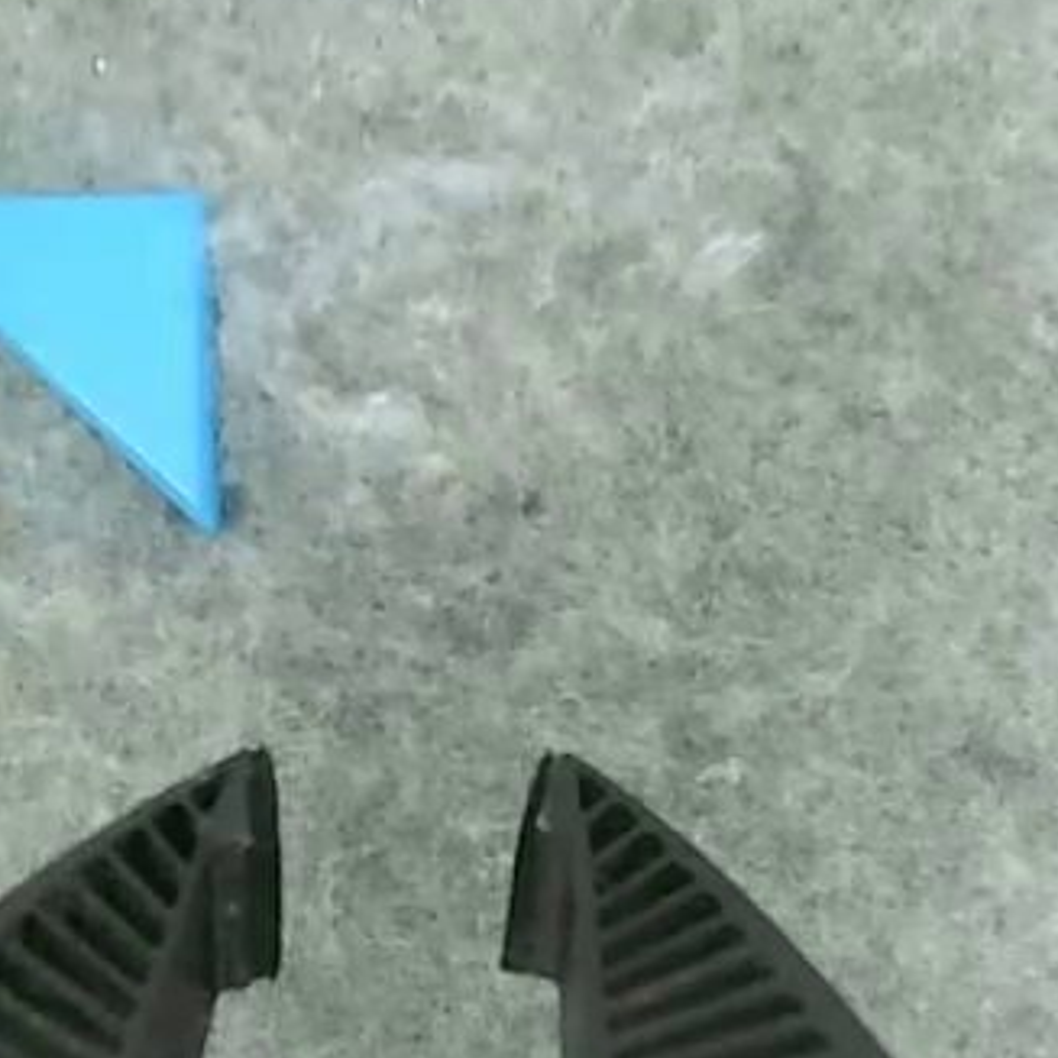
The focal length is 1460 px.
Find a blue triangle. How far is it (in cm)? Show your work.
Position in the image: (88, 283)
Opposite edges: (38, 370), (198, 201)
Span in the image = √((198 − 38)² + (370 − 201)²) = 233 px
True span ≈ 2.3 cm
Depth = focal length × true span / span in the image = 1460 × 2.3 / 233 = 14.4 cm
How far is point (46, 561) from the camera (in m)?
0.151
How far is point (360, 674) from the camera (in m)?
0.157
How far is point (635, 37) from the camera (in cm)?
16.6
